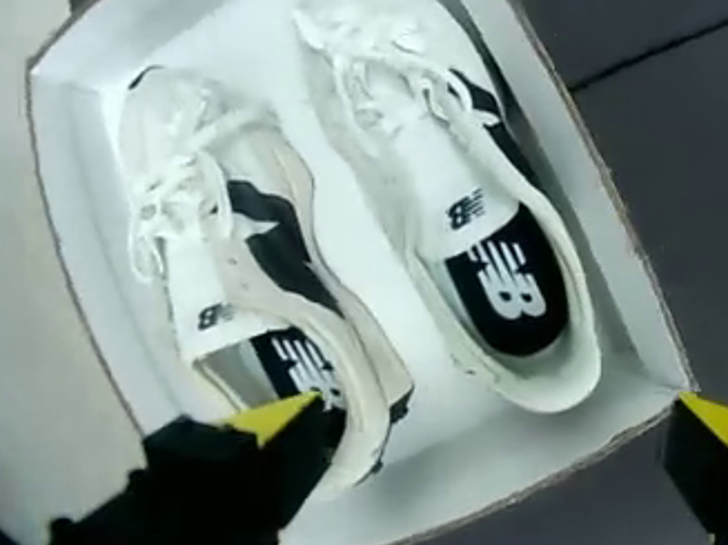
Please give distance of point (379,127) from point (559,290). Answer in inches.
5.5 in
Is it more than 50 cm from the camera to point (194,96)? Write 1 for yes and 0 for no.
0
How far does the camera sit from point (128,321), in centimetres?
27.0 cm
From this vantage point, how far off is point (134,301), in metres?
0.281 m
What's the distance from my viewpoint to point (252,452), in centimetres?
7.7 cm
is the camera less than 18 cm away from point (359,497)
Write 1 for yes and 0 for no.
0
